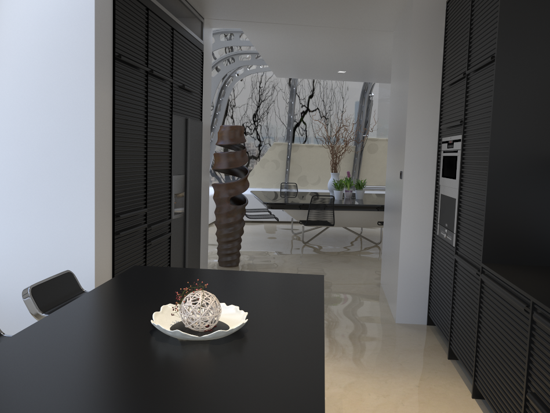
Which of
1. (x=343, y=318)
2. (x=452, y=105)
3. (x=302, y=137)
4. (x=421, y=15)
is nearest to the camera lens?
(x=452, y=105)

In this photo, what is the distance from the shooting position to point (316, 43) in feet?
21.5

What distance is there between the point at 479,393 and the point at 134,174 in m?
2.77

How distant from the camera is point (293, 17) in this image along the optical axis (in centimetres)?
536

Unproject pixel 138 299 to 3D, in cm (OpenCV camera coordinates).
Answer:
(-56, 38, 213)

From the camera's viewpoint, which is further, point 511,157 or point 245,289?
point 511,157

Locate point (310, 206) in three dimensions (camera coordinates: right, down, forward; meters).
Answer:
(0.52, 0.00, 7.49)

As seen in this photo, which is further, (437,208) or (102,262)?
(437,208)

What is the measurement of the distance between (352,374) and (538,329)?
4.91 feet

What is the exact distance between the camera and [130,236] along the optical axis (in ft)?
12.5

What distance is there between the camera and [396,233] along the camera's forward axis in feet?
15.8

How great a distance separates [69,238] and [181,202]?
183 centimetres

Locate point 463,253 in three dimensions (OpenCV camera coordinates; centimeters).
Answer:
(131, 32, 354)

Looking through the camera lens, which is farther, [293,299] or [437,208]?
[437,208]

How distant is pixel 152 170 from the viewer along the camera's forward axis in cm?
419

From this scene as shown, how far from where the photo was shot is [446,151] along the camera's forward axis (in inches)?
162

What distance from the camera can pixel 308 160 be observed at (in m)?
11.4

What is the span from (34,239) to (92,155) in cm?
67

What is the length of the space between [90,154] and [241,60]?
6.96m

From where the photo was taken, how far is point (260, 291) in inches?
90.7

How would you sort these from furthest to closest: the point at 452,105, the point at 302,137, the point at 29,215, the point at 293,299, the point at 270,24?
the point at 302,137 → the point at 270,24 → the point at 452,105 → the point at 29,215 → the point at 293,299

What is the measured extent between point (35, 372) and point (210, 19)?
4819 millimetres

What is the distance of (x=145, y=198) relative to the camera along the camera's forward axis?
405 centimetres
